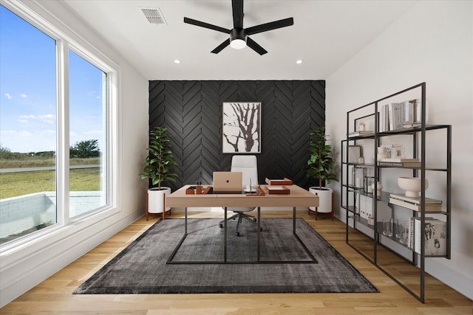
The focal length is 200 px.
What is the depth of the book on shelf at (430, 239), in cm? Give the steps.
Edge pixels: (428, 217), (428, 256)
Physical span ≈ 31.0 cm
Span in the image = 256 − 217 = 39 px
Distance = focal length × physical span ÷ span in the image = 200 × 31.0 ÷ 39 = 159.0 cm
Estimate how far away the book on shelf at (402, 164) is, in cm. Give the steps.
Edge pixels: (378, 164), (420, 164)
Physical span ≈ 35.9 cm
Span in the image = 420 − 378 = 42 px
Distance = focal length × physical span ÷ span in the image = 200 × 35.9 ÷ 42 = 171.0 cm
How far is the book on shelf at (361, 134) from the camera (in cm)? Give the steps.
Edge pixels: (348, 134), (374, 132)
Physical span ≈ 30.5 cm
Span in the image = √((374 − 348)² + (134 − 132)²) = 26 px
Distance = focal length × physical span ÷ span in the image = 200 × 30.5 ÷ 26 = 234.6 cm
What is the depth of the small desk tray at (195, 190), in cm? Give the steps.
Edge pixels: (185, 190), (212, 190)
Physical span ≈ 29.7 cm
Span in the image = 212 − 185 = 27 px
Distance = focal length × physical span ÷ span in the image = 200 × 29.7 ÷ 27 = 220.0 cm
